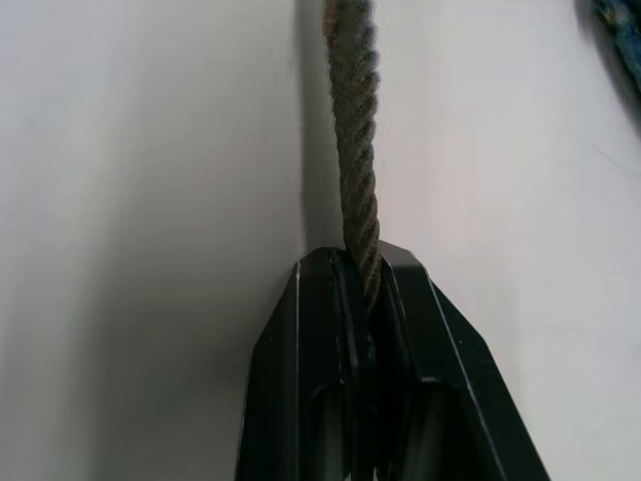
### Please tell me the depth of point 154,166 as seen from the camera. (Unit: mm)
It's roughly 97mm from the lens.

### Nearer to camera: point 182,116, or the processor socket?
I don't see the processor socket anywhere in the frame.

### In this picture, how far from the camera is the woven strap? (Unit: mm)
It's roughly 78mm from the lens.

